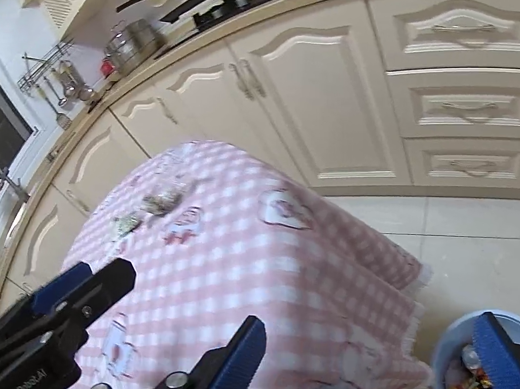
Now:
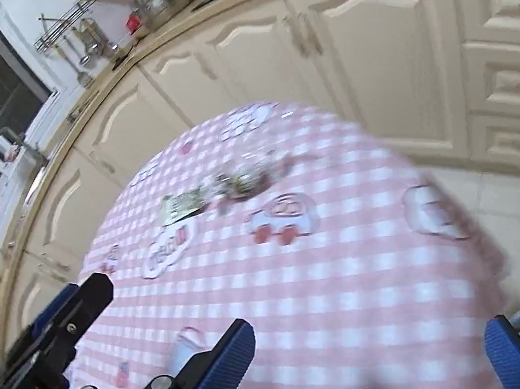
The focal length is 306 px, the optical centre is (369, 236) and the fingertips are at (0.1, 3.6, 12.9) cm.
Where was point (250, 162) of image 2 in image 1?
[171, 187]
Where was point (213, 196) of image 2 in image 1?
[145, 215]
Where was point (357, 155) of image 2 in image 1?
[238, 173]
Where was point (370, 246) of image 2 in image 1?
[232, 238]
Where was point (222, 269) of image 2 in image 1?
[144, 267]
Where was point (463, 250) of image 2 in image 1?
[298, 236]
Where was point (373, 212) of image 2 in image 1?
[238, 213]
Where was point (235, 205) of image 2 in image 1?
[158, 220]
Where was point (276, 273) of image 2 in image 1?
[173, 265]
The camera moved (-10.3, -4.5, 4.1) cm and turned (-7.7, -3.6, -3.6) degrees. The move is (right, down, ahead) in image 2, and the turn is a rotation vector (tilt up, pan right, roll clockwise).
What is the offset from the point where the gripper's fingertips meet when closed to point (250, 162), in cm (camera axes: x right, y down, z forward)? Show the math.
In image 1: (171, 187)
Lens distortion: too large to triangulate
Estimated depth ≈ 28.5 cm
Right of the camera ≈ -12.1 cm
Down from the camera ≈ -7.4 cm
From the fingertips = (right, down, depth) − fingertips = (-12.1, -7.4, 28.5) − (0.1, 3.6, 12.9) = (-12.2, -11.0, 15.6) cm
Would closing now pinch that exact spot? no
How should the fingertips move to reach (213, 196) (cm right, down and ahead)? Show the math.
In image 1: (145, 215)
Lens distortion: too large to triangulate
Estimated depth ≈ 28.0 cm
Right of the camera ≈ -15.9 cm
Down from the camera ≈ -4.0 cm
From the fingertips = (right, down, depth) − fingertips = (-15.9, -4.0, 28.0) − (0.1, 3.6, 12.9) = (-16.0, -7.6, 15.1) cm
Would closing now pinch that exact spot? no
